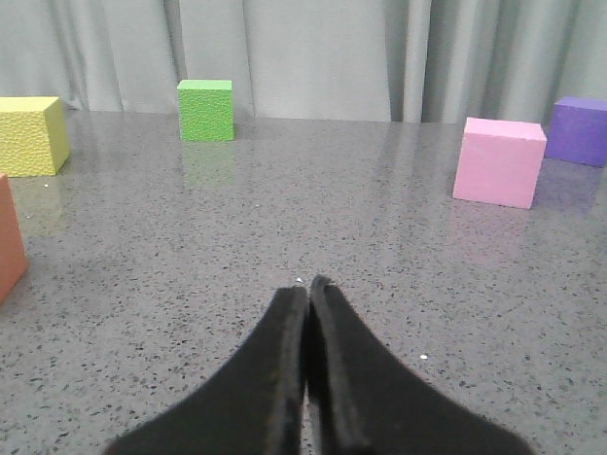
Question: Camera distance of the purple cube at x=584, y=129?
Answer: ~0.502 meters

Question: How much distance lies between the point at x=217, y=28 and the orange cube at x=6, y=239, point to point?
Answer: ~0.441 meters

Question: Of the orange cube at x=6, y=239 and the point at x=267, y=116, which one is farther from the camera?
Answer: The point at x=267, y=116

